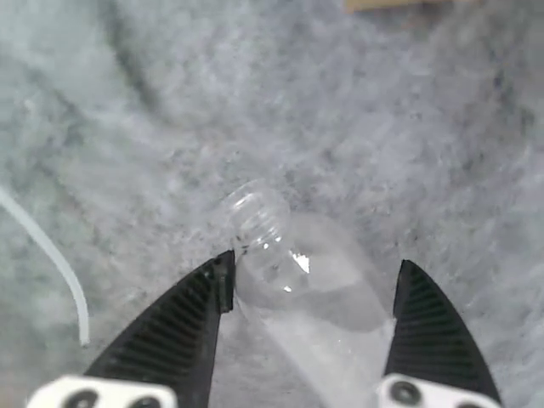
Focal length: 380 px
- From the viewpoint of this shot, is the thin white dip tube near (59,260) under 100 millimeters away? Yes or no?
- No
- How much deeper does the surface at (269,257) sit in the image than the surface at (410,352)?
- 42 millimeters
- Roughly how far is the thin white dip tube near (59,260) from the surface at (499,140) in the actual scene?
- 158 millimeters
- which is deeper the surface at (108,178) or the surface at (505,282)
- The surface at (505,282)
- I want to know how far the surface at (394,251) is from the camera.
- 144 millimeters
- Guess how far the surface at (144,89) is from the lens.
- 117 millimeters
